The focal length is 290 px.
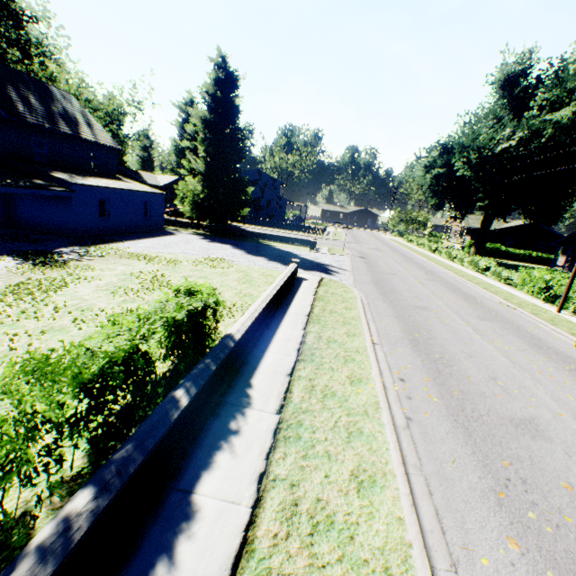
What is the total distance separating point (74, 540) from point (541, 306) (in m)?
22.3

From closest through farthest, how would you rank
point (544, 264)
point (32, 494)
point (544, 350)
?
point (32, 494) < point (544, 350) < point (544, 264)

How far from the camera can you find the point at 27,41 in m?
27.7

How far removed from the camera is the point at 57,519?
2617 mm

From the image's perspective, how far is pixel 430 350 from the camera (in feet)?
30.2

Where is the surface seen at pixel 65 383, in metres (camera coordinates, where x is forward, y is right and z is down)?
(3.13, -2.42, 1.04)

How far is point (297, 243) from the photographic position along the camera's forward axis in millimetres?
30266

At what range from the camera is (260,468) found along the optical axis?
13.8ft

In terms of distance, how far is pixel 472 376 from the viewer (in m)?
7.90

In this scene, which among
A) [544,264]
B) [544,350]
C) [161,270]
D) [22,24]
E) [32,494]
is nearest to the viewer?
[32,494]

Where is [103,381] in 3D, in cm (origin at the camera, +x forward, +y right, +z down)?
(340, -217, 110)

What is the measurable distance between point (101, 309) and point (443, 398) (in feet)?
32.4

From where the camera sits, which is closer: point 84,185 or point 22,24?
point 84,185

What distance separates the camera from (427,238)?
59.2 metres

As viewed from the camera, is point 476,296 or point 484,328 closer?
point 484,328

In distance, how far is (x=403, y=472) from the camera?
4449 millimetres

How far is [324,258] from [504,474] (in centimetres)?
1979

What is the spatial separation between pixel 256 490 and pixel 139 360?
2.44 meters

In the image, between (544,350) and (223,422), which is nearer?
(223,422)

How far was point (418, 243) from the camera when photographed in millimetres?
47812

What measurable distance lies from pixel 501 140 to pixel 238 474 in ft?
121

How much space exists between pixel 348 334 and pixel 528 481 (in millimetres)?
5280

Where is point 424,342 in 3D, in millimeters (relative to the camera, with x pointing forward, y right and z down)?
(9766, 4623, 1846)
